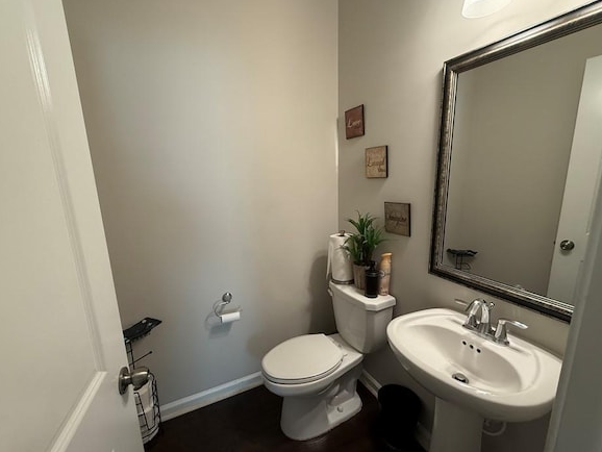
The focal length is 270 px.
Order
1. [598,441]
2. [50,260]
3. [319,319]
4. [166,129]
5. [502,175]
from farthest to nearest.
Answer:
1. [319,319]
2. [166,129]
3. [502,175]
4. [50,260]
5. [598,441]

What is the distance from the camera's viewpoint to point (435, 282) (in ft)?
4.26

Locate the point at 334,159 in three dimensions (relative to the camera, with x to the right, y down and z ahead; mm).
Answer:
(225, -449, 1840)

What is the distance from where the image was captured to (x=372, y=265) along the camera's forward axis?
1499mm

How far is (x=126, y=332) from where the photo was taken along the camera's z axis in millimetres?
1369

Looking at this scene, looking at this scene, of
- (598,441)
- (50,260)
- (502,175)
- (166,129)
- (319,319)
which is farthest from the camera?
(319,319)

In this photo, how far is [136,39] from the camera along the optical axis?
4.14 feet

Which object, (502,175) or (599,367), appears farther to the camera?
(502,175)

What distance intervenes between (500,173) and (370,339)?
1.00 meters

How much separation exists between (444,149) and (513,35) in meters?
0.41

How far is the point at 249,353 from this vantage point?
1.78 metres

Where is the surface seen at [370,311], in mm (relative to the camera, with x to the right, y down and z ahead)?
(365, 459, 1433)

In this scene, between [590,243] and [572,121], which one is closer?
[590,243]

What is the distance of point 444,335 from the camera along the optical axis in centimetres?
112

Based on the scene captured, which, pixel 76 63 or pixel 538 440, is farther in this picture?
pixel 76 63

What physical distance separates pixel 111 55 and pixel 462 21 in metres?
1.52

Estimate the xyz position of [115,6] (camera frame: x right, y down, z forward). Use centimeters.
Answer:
(-85, -100, 121)

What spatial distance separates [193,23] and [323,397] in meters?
2.11

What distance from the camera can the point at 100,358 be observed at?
0.56 m

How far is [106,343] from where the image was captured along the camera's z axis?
0.59 metres

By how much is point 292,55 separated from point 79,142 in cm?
141

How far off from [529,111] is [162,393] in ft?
7.30

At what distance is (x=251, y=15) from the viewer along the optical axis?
148 cm
